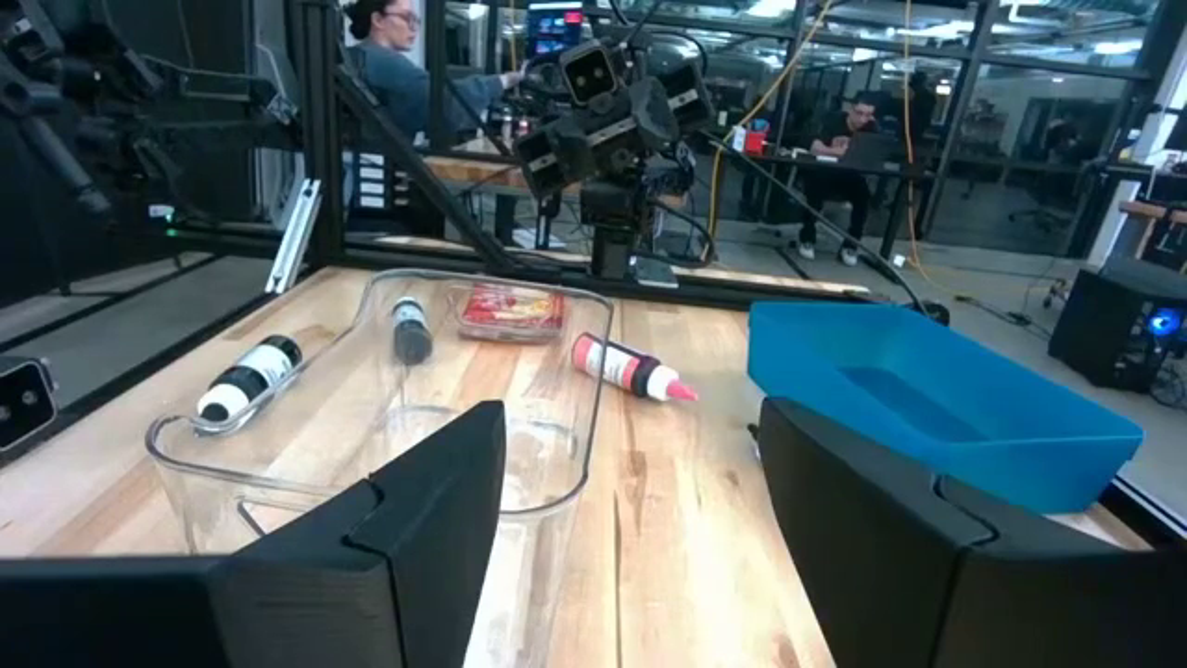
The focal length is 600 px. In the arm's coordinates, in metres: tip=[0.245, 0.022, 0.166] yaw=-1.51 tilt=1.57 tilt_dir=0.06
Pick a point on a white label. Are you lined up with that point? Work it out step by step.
White label: at (266, 360)
Where the gripper would land, going straight down: below the image
Error right in the image ~ -0.242 m
Error up in the image ~ 0.309 m
Image right, in the arm's axes = (cos(yaw), sin(yaw)) = (cos(-1.51), sin(-1.51)) = (0.061, -0.998)
Image up, in the arm's axes = (-sin(yaw), cos(yaw)) = (0.998, 0.061)
Move = error right * image right + error up * image up = -0.242 * (0.061, -0.998) + 0.309 * (0.998, 0.061) = (0.294, 0.260) m
Goal = tip + move = (0.245, 0.022) + (0.294, 0.260) = (0.539, 0.282) m
Length of the move = sqrt(0.294**2 + 0.260**2) = 0.392 m
Lined up (within 0.02 m)? 0.392 >= 0.02, so no
